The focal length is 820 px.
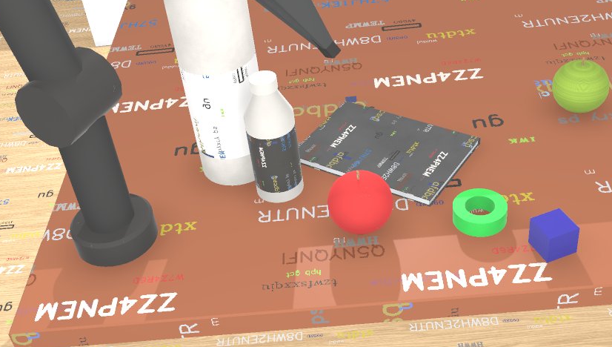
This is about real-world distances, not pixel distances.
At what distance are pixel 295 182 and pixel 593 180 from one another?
0.336 m

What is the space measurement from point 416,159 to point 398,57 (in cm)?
25.3

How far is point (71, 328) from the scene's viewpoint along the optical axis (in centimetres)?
83.4

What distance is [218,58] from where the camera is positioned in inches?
34.67

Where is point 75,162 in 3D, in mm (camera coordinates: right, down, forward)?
(-234, -11, 830)

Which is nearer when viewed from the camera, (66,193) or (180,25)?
(180,25)

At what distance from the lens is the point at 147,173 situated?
1024mm

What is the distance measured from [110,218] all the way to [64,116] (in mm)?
149

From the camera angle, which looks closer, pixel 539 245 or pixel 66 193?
pixel 539 245

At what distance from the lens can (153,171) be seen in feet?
3.369

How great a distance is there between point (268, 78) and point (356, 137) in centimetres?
18.5

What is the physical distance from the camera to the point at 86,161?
82.8cm

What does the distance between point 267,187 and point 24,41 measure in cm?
31.8

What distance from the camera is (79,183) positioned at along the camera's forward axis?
849mm

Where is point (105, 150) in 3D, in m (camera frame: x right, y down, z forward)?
(-0.204, -0.023, 0.837)

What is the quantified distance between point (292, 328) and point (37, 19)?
387mm

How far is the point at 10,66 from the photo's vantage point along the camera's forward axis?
2.741 metres

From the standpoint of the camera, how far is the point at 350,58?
3.911ft

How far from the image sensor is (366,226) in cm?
86.3

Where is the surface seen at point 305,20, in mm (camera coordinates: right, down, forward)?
(0, -112, 601)
